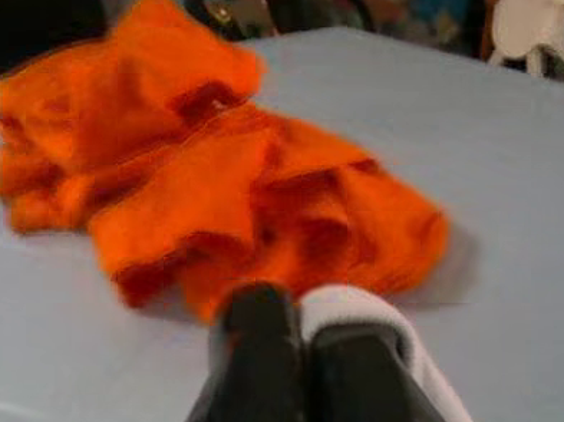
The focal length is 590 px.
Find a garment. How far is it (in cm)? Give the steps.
Position in the image: (135, 144)
Opposite edges: (127, 302), (259, 109)
Span in the image = sqrt((259 - 127)**2 + (302 - 109)**2) = 234 px
True span ~ 12.6 cm
Depth = focal length * true span / span in the image = 590 * 12.6 / 234 = 31.8 cm
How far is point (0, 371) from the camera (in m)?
0.259
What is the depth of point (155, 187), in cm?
27.9
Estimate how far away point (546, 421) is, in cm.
21.3
